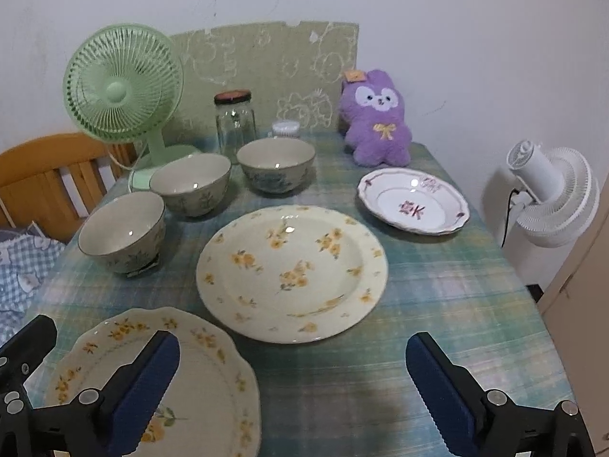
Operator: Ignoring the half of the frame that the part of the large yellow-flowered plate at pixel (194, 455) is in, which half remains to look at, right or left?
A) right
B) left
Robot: A)
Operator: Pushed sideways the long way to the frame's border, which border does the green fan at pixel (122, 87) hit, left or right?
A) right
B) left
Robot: A)
